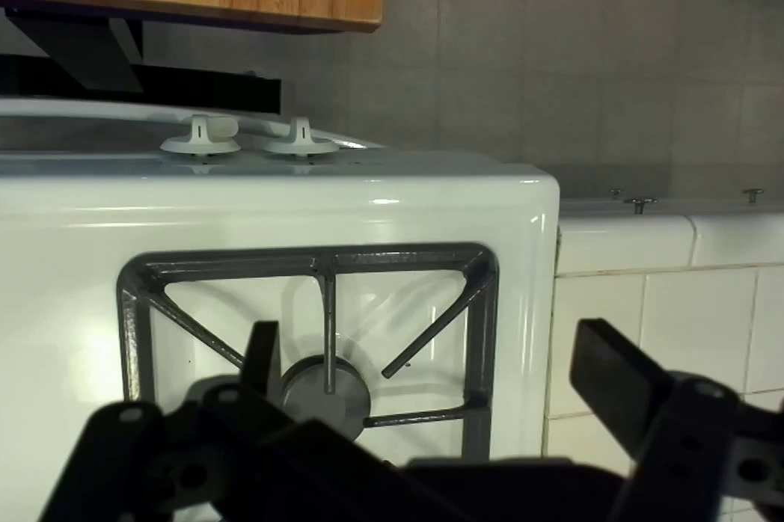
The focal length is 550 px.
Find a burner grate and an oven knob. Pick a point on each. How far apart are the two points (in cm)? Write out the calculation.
Burner grate: at (156, 270), depth ≈ 33.0 cm
Oven knob: at (299, 144), depth ≈ 39.4 cm
Gap in the image plane ≈ 12.3 cm
Depth gap = 39.4 - 33.0 = 6.4 cm
Straight-line distance = sqrt(gap in the image plane^2 + depth gap^2) = sqrt(12.3^2 + 6.4^2) = 13.9 cm
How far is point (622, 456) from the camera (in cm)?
43.9
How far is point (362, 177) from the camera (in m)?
0.359
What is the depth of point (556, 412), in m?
0.419
